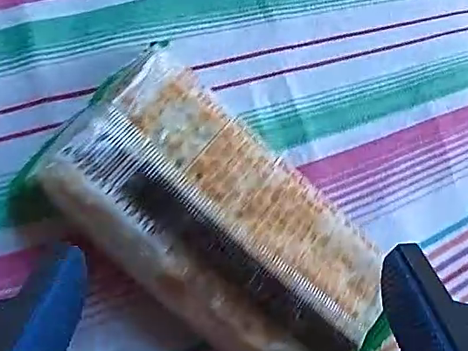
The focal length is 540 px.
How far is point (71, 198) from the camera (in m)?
0.124
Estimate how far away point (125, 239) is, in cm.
12.5
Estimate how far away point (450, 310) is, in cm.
8.6
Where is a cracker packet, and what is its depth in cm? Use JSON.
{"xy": [209, 239], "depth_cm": 12.9}
